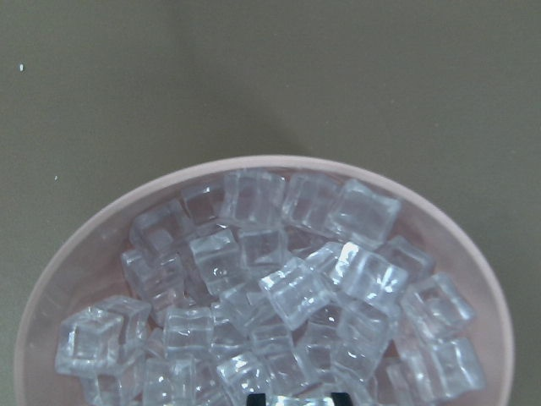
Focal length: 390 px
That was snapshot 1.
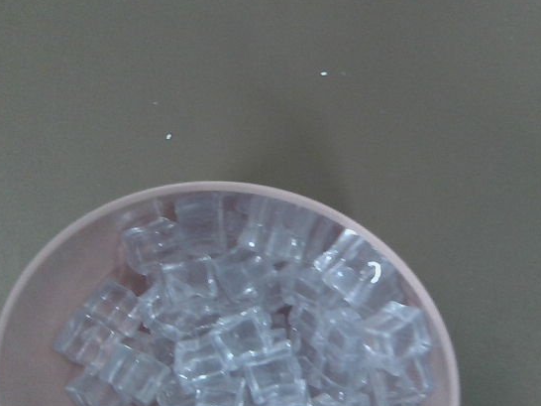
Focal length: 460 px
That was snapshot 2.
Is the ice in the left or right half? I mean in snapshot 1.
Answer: Right
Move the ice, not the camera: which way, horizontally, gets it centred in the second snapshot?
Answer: Right
